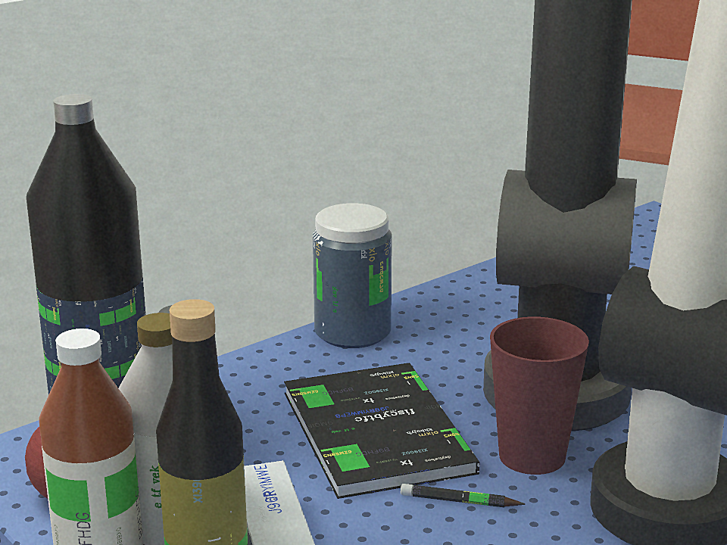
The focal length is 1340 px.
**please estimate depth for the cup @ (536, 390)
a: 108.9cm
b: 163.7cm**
a

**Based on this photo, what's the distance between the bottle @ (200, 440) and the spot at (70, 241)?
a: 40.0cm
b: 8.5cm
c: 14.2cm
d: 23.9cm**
d

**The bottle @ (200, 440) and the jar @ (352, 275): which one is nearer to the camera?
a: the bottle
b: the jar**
a

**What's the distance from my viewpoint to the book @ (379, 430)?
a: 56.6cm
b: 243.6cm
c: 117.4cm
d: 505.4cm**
c

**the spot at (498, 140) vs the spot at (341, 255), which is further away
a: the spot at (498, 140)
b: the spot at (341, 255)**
a

